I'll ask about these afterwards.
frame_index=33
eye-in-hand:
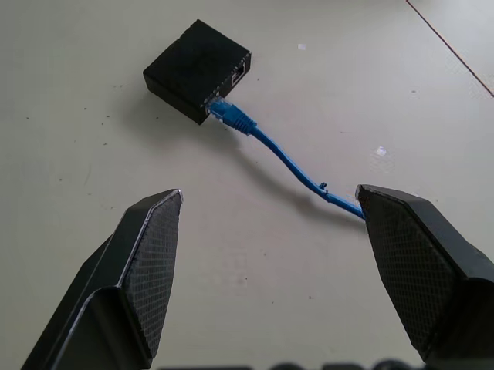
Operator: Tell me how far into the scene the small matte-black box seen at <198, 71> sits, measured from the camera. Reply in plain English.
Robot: Roughly 188 mm from the viewpoint.
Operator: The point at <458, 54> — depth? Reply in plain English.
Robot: About 239 mm.
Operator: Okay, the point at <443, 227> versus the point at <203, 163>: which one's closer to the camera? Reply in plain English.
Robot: That's the point at <443, 227>.
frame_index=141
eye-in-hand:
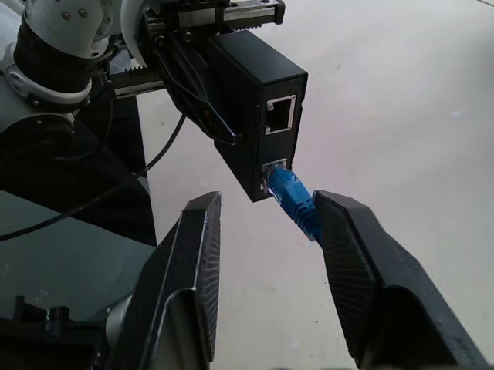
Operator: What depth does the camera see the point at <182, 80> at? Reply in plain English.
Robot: About 128 mm from the camera.
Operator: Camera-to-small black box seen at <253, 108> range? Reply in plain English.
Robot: About 106 mm from the camera.
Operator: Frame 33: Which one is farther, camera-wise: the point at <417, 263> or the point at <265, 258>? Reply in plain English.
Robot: The farther one is the point at <265, 258>.
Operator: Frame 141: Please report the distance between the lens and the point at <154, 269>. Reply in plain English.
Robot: It's about 64 mm away.
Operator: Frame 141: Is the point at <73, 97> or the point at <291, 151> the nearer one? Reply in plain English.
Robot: Closer: the point at <291, 151>
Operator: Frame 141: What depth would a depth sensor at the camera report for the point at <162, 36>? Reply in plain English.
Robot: 138 mm or so.
